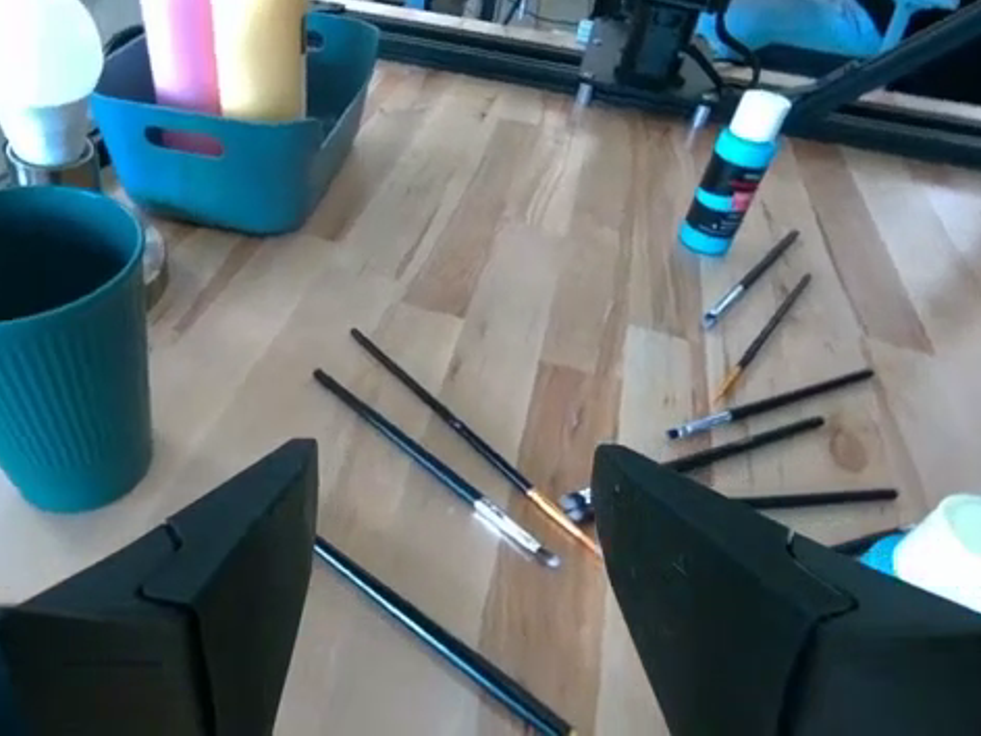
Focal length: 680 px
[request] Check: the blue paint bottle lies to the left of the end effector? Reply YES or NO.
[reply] NO
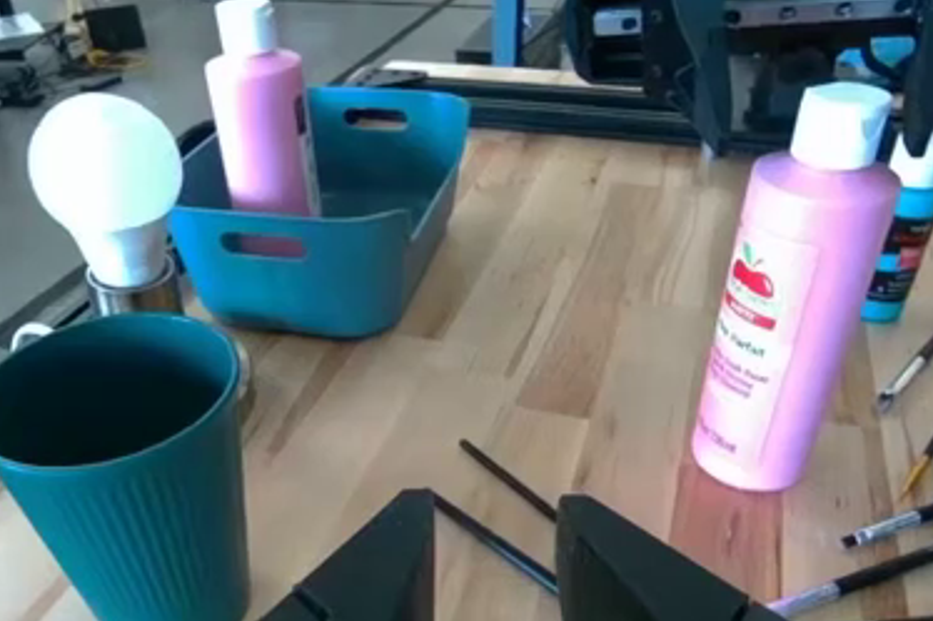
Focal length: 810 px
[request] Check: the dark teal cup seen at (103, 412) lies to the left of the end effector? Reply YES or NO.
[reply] YES
